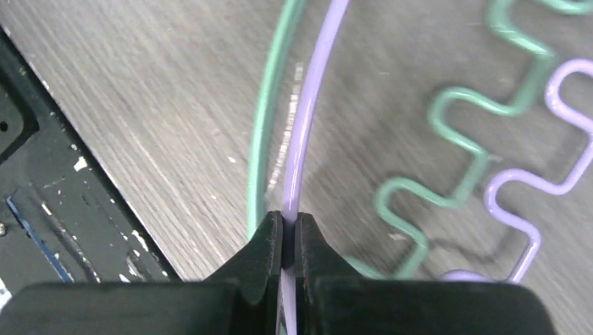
Question: How far from the camera would you say the spot at pixel x=512, y=252 is?
Answer: 17.0 centimeters

Question: How far from the camera would you say the spot at pixel x=159, y=38 is?
Answer: 19.6 centimeters

Question: How far from the camera would you say the spot at pixel x=117, y=43 is?
Answer: 20.2 centimeters

Question: How far from the camera would you say the spot at pixel x=382, y=11 is?
Answer: 17.1 centimeters

Question: How far from the camera would you say the spot at pixel x=307, y=166 is?
Answer: 18.6 centimeters

Question: How far from the camera would you say the spot at pixel x=30, y=91 is?
Answer: 21.5 centimeters

